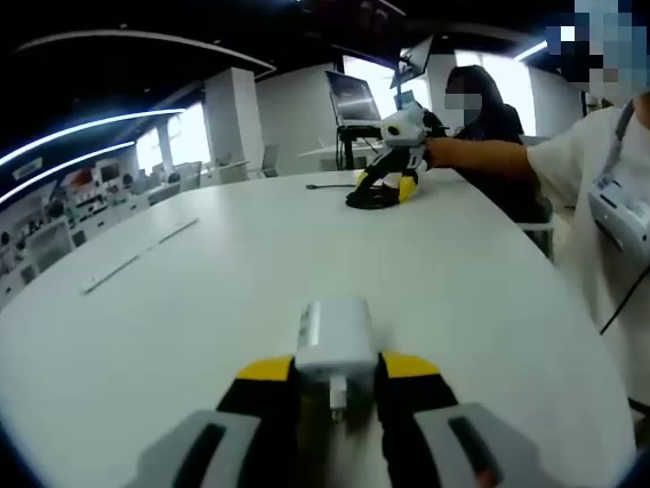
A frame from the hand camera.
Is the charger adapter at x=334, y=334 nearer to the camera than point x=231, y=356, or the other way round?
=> the charger adapter at x=334, y=334
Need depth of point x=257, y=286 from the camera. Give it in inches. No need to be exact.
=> 8 in
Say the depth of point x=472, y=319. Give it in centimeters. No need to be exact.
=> 13 cm
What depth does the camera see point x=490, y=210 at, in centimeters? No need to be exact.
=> 30 cm
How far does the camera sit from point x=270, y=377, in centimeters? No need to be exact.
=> 8 cm
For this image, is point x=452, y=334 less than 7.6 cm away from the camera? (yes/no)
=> no
